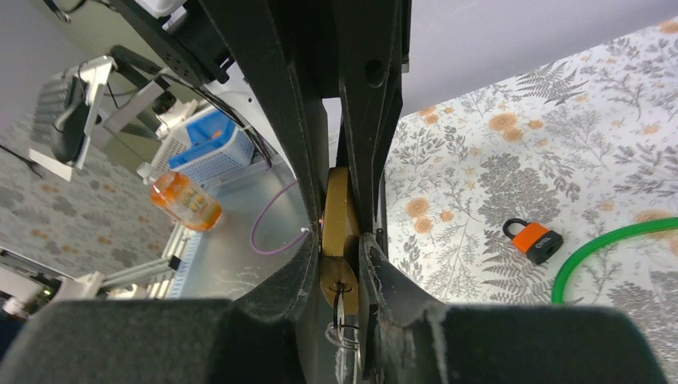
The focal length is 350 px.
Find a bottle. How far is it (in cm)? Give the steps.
Pixel: (182, 199)
Opposite edges: (139, 167), (216, 223)
Size in pixels = sqrt((216 - 139)^2 + (223 - 167)^2) = 95 px
Actual size ≈ 20.3 cm
Depth = focal length * actual size / size in pixels = 350 * 20.3 / 95 = 74.8 cm
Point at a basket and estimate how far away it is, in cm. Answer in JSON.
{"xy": [227, 155], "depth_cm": 88.3}
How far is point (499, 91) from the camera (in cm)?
66.4
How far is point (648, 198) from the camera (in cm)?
42.3
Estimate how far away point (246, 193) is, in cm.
86.0
